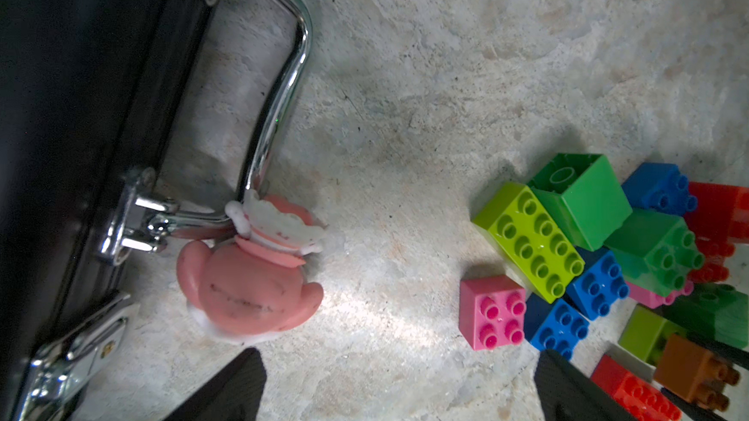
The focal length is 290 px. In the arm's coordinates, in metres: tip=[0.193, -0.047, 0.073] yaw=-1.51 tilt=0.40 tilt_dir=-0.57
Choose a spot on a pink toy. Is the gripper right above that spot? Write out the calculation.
Pink toy: at (491, 298)
Going straight down, the gripper lands at: (370, 274)
Offset right in the picture ≈ 0.063 m
Offset up in the picture ≈ -0.013 m
Picture right, in the arm's axes = (cos(yaw), sin(yaw)) = (cos(-1.51), sin(-1.51)) = (0.061, -0.998)
Picture up, in the arm's axes = (-sin(yaw), cos(yaw)) = (0.998, 0.061)
Move = offset right × picture right + offset up × picture up = 0.063 × (0.061, -0.998) + (-0.013) × (0.998, 0.061) = (-0.009, -0.064) m
Goal = tip + move = (0.193, -0.047) + (-0.009, -0.064) = (0.184, -0.111) m
Length of the move = √((-0.009)² + (-0.064)²) = 0.065 m
Lined up (within 0.02 m)? 0.065 ≥ 0.02, so no
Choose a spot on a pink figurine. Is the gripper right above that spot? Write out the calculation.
Pink figurine: at (248, 294)
Going straight down, the gripper lands at: (370, 274)
Offset right in the picture ≈ -0.051 m
Offset up in the picture ≈ 0.013 m, after correcting for the viewing angle (in raw pixels, the point is below the landing spot)
Picture right, in the arm's axes = (cos(yaw), sin(yaw)) = (cos(-1.51), sin(-1.51)) = (0.061, -0.998)
Picture up, in the arm's axes = (-sin(yaw), cos(yaw)) = (0.998, 0.061)
Move = offset right × picture right + offset up × picture up = -0.051 × (0.061, -0.998) + 0.013 × (0.998, 0.061) = (0.010, 0.052) m
Goal = tip + move = (0.193, -0.047) + (0.010, 0.052) = (0.203, 0.005) m
Length of the move = √(0.010² + 0.052²) = 0.053 m
Lined up (within 0.02 m)? 0.053 ≥ 0.02, so no
